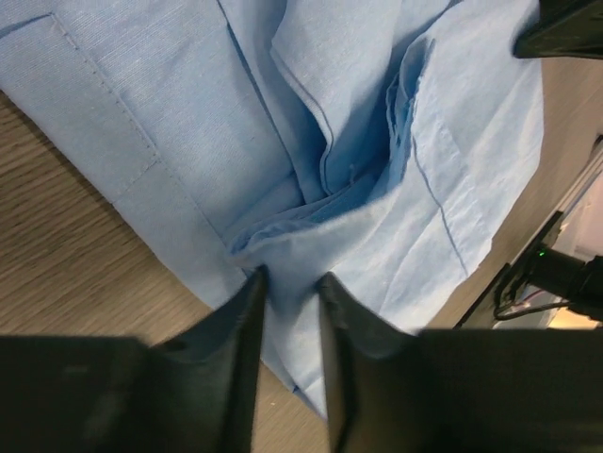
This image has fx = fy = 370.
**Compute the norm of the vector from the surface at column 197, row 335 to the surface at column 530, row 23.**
About 9.7 in apart.

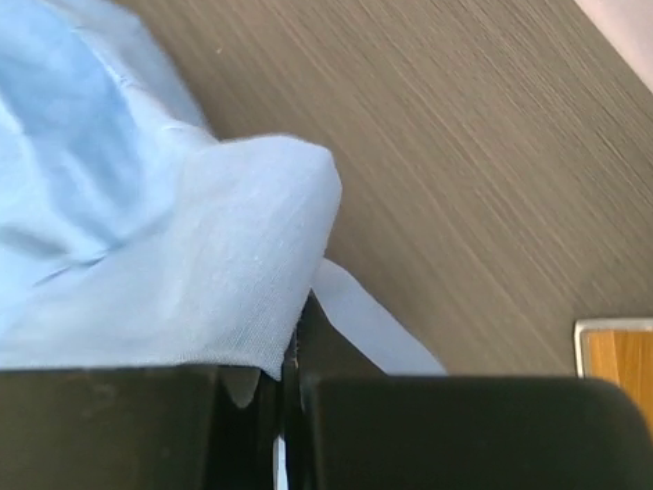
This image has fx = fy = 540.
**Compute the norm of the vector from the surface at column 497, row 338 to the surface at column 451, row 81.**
About 7.7 in apart.

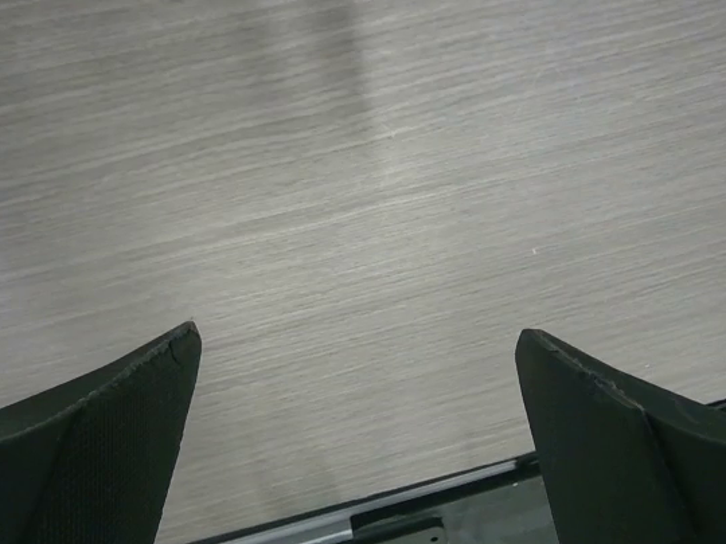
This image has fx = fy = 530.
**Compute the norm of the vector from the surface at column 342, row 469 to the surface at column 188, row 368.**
About 10.1 in apart.

